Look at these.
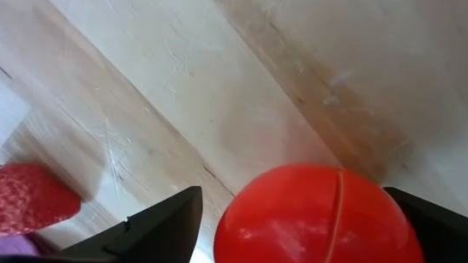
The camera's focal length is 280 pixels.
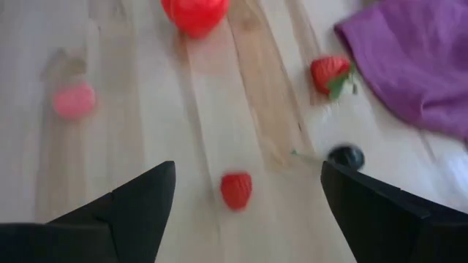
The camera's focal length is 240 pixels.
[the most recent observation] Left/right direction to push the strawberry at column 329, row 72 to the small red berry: left.
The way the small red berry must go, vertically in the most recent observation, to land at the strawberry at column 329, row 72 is up.
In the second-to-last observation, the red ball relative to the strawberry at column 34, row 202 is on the right.
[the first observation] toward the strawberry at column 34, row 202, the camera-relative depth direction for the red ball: farther
